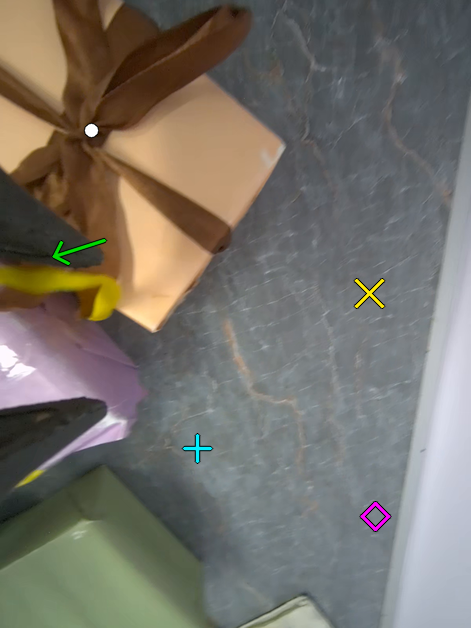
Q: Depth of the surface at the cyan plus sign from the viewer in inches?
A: 10.1 inches
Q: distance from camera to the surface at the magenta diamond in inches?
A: 12.2 inches
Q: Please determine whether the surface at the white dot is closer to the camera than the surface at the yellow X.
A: yes
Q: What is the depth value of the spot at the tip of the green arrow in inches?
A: 3.3 inches
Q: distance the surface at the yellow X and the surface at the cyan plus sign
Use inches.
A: 8.5 inches
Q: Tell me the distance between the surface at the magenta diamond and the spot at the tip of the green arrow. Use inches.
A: 16.2 inches
